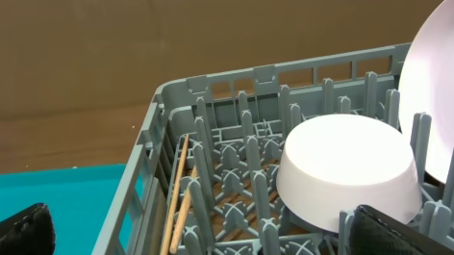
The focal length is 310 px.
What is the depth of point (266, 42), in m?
0.58
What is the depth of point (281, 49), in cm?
57.9
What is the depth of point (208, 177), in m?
0.33
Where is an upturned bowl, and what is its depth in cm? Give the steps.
Pixel: (347, 170)
Edges: (277, 180), (414, 163)
Span in pixels = √((414 - 277)² + (180 - 163)²) = 138 px
Actual span ≈ 10.6 cm
Depth = focal length · actual span / span in pixels = 310 · 10.6 / 138 = 23.8 cm
